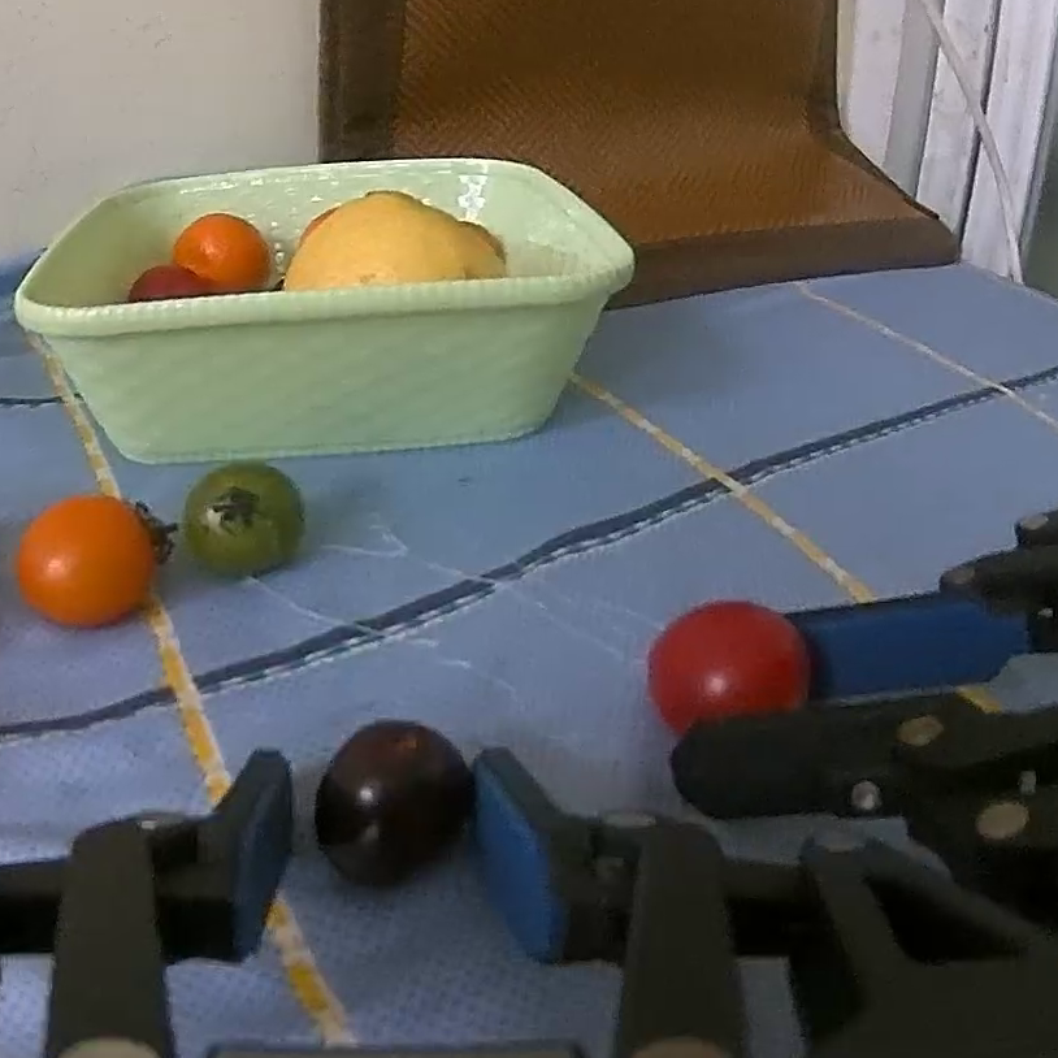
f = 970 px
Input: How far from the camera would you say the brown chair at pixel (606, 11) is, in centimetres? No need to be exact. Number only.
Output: 44
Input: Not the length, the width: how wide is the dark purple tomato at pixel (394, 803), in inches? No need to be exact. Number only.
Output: 1
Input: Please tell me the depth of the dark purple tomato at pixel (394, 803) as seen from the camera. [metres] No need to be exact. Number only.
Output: 0.14
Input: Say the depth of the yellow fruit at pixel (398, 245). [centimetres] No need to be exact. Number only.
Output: 25
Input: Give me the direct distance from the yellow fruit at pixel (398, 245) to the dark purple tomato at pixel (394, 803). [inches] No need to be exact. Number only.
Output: 6
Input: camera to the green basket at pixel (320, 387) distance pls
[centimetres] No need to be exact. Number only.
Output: 25
